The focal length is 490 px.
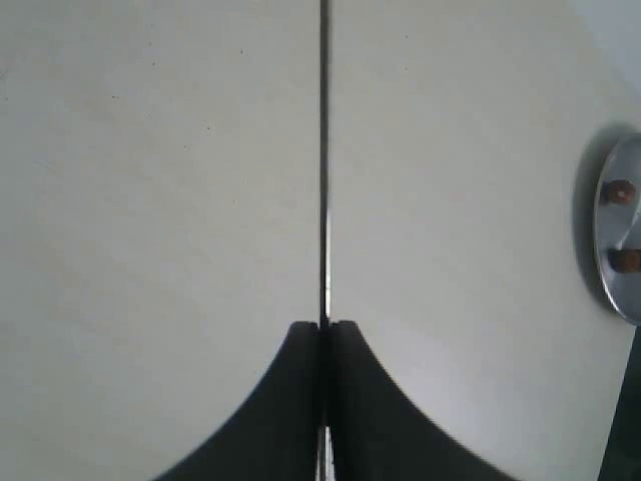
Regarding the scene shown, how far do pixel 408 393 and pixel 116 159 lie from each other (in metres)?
0.249

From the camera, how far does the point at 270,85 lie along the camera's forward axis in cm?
29.5

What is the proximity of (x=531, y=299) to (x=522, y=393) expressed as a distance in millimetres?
81

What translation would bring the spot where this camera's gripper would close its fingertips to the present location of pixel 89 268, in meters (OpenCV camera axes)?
(-0.112, -0.012, 0.119)

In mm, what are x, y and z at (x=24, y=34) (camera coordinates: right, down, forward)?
(-133, -85, 226)

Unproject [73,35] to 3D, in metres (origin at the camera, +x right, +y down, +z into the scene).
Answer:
(-0.116, -0.089, 0.237)

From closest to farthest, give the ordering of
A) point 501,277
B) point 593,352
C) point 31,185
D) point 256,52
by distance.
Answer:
point 31,185 < point 256,52 < point 501,277 < point 593,352

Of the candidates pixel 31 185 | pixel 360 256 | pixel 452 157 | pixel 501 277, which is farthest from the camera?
pixel 501 277

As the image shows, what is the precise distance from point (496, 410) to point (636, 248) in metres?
0.249

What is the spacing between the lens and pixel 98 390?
0.791ft

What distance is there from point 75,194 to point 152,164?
0.129ft

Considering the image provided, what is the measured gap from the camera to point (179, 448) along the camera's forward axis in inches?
10.36

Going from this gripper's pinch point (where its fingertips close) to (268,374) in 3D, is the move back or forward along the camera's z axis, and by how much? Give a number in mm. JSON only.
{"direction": "back", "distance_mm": 29}

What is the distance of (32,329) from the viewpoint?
0.226 meters

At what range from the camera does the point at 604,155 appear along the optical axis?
503 millimetres

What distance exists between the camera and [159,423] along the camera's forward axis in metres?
0.258

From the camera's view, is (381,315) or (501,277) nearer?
(381,315)

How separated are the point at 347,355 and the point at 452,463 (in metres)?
0.035

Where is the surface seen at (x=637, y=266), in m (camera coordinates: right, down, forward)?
(0.309, 0.043, 0.483)

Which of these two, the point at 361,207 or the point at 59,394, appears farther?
the point at 361,207

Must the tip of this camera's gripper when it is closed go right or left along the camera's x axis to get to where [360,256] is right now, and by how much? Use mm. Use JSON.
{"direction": "right", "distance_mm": 26}

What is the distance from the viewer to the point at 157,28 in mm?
259

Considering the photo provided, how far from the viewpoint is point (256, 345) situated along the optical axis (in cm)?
28.8

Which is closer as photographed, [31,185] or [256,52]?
[31,185]

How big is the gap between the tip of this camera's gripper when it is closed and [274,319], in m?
0.179

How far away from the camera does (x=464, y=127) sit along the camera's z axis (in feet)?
1.277

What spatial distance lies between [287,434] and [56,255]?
19.9cm
